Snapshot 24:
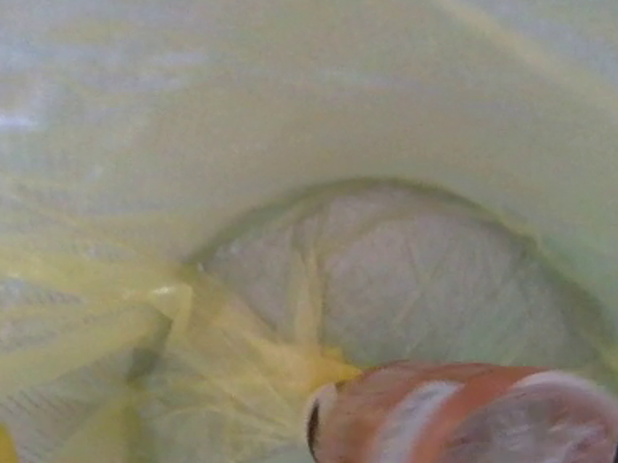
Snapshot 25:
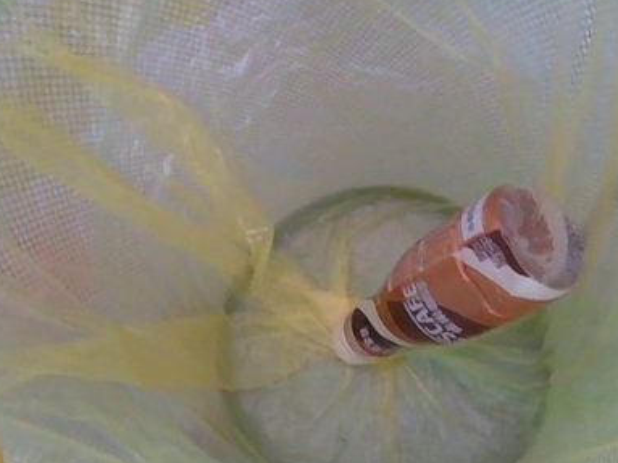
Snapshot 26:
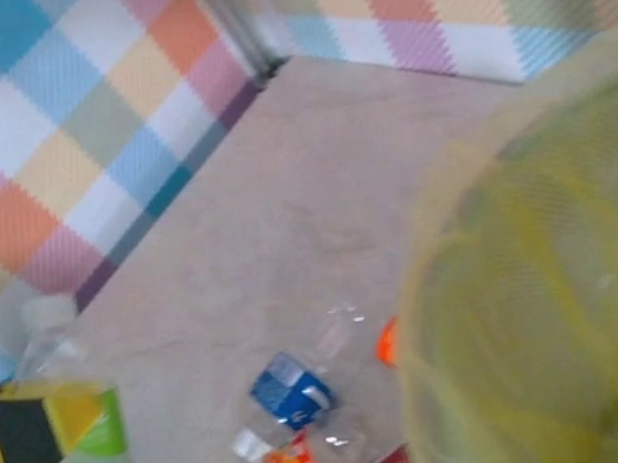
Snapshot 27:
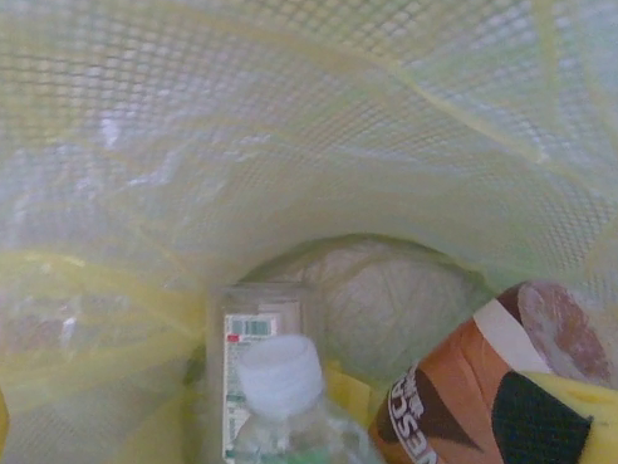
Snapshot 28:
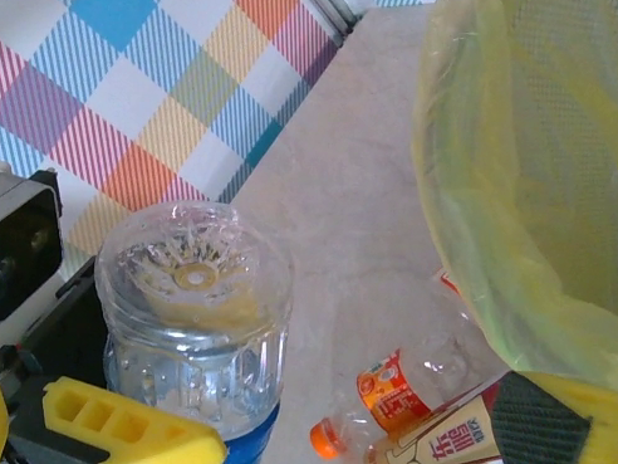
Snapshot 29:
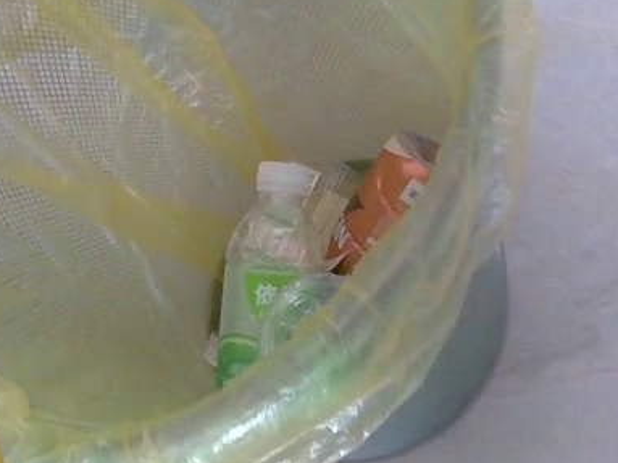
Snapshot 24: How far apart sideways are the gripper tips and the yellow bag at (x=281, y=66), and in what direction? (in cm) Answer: 0.6 left
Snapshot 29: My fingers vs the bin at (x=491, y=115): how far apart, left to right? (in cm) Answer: 4.5 right
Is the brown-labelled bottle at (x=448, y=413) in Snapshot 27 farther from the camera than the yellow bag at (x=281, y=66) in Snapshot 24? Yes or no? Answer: Yes
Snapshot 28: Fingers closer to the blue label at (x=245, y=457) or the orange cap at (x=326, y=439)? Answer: blue label
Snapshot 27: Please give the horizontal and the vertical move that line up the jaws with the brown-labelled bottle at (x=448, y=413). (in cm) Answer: 7.3 right, 7.0 down
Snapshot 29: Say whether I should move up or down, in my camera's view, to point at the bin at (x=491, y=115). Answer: up
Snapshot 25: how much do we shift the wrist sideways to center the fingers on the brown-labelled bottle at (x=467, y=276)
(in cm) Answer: 7.3 right
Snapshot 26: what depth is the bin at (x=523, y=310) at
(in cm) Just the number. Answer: 31.3
